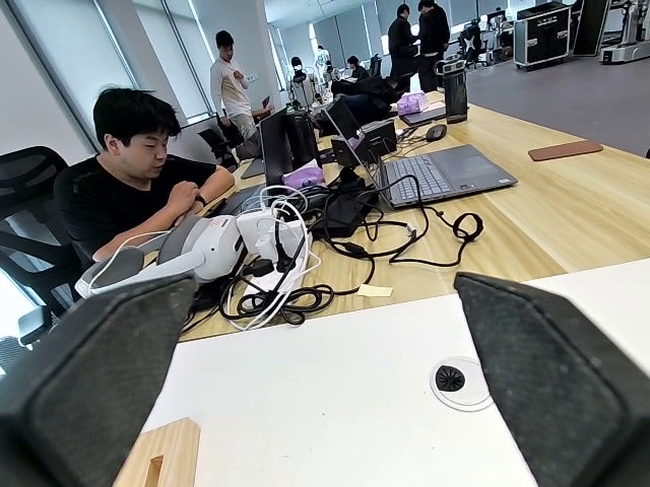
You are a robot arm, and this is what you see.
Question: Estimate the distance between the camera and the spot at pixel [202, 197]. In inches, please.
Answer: 44.9 inches

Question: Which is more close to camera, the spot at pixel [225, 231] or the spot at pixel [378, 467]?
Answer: The spot at pixel [378, 467]

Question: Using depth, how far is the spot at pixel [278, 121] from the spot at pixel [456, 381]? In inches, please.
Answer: 33.3 inches

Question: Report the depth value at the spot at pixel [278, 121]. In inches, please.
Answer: 35.5 inches

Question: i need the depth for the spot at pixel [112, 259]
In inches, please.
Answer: 22.9 inches

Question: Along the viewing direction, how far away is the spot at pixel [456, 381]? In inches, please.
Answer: 11.5 inches

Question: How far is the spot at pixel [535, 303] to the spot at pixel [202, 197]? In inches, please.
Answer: 47.7 inches

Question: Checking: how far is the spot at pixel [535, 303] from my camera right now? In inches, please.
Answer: 2.6 inches

